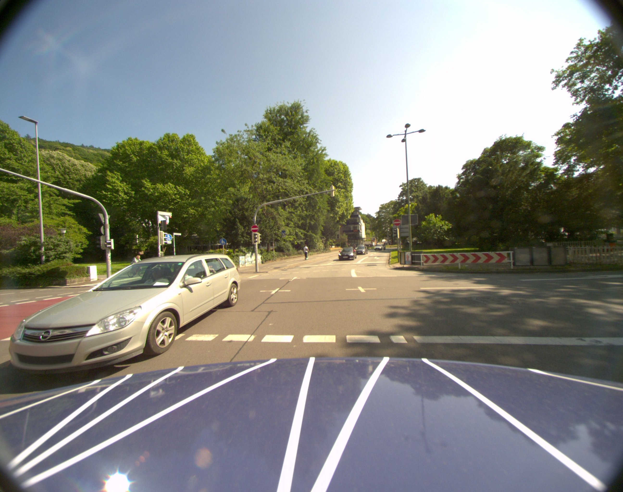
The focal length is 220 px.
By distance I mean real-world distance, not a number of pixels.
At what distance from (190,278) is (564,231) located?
27.4 meters

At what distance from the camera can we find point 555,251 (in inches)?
410

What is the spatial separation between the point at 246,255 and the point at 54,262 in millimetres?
12774

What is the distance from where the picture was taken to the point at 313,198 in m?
36.1

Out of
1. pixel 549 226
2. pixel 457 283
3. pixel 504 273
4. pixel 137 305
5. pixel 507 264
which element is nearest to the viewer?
pixel 137 305

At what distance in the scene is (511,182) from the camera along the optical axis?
783 inches

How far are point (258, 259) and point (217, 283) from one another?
18955 mm

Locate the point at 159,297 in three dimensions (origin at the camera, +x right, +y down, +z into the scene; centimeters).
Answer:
(-254, 82, 364)

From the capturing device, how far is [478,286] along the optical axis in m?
7.89

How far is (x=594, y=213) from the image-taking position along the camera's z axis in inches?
668

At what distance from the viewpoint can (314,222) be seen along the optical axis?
1460 inches

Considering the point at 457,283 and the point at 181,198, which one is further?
the point at 181,198

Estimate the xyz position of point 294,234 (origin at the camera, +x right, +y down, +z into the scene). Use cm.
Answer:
(-279, -210, 3260)

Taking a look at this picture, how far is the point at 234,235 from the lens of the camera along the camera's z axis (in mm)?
21395

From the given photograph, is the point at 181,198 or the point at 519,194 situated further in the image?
the point at 181,198

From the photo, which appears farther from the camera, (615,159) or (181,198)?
(181,198)

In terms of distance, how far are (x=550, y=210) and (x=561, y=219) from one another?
3.30 metres

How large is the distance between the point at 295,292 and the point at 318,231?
33364mm

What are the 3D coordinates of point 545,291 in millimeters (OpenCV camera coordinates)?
(6870, 1277, 6468)

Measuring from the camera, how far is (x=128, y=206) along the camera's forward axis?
51033mm

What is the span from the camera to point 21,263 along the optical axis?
14.3m

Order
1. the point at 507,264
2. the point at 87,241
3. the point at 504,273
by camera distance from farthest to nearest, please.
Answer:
the point at 87,241, the point at 507,264, the point at 504,273

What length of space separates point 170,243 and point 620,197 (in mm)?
36690
